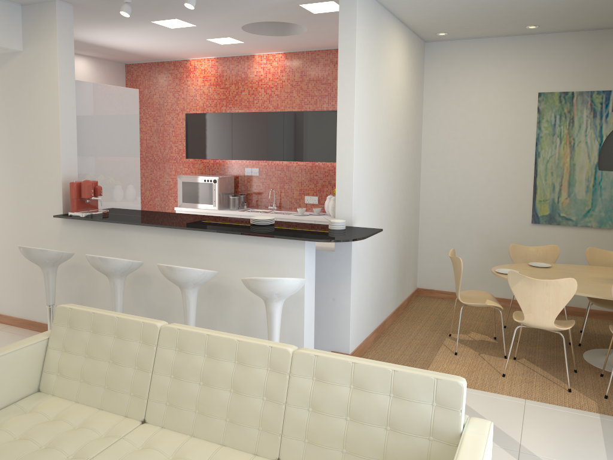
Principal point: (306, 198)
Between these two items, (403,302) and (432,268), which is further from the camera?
(432,268)

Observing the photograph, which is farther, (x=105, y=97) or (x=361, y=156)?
(x=105, y=97)

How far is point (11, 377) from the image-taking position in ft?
9.53

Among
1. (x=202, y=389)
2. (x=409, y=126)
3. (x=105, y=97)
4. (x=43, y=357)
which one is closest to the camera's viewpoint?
(x=202, y=389)

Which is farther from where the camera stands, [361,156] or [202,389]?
[361,156]

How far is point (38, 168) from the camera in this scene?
514 cm

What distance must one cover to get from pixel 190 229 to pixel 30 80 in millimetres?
2344

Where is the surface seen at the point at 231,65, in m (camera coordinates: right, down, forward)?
(-1.10, -1.94, 7.73)

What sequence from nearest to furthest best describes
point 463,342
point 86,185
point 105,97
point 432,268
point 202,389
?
point 202,389 < point 86,185 < point 463,342 < point 105,97 < point 432,268

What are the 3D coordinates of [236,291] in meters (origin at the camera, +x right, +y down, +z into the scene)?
(-0.56, 0.75, 4.28)

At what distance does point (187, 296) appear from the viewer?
399 cm

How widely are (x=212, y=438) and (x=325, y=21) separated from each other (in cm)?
433

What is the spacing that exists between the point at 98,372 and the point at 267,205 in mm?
4870

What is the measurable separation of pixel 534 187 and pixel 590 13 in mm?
1938

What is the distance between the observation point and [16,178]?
5.28 m

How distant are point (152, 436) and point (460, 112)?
5.13m

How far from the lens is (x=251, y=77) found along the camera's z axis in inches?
300

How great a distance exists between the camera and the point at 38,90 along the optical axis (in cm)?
505

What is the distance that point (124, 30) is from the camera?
20.2ft

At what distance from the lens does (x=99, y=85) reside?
220 inches

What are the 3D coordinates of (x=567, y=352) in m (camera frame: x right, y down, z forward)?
(2.44, 1.44, 4.96)

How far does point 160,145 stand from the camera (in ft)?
27.6

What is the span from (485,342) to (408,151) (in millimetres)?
2215
